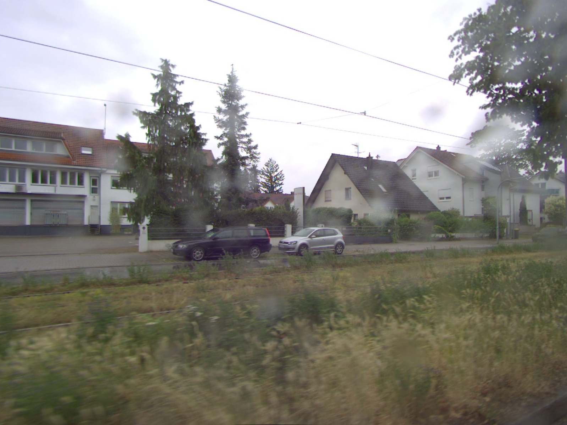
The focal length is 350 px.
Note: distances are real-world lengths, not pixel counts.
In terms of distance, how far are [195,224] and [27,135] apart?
28.2m

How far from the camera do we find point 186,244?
1496cm

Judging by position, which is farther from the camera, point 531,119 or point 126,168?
point 126,168

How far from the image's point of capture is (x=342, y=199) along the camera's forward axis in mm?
38709

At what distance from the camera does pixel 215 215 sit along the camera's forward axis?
2145 cm

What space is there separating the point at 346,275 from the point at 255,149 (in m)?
16.9

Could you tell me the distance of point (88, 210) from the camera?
39.5 metres

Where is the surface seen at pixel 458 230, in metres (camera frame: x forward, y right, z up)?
(33.57, 16.66, -1.67)

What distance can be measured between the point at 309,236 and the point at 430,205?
25.0m

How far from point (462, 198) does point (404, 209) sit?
1018 cm

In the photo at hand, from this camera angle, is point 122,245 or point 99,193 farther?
point 99,193

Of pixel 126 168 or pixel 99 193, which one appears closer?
pixel 126 168

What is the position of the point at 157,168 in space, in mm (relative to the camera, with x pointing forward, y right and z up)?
(20425, -7446, 2503)

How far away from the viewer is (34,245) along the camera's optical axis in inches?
821

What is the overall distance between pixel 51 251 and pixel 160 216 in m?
5.35

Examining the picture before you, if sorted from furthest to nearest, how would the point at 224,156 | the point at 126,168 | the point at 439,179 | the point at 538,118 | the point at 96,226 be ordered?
the point at 439,179, the point at 96,226, the point at 224,156, the point at 126,168, the point at 538,118

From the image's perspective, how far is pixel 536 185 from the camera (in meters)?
56.8

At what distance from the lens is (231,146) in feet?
78.0

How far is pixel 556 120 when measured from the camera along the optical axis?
526 cm

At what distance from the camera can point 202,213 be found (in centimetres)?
2074

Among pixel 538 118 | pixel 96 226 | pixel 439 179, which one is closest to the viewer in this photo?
pixel 538 118

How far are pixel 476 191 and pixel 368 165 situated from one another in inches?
625

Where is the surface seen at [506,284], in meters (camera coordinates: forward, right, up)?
(5.65, 3.56, -1.10)
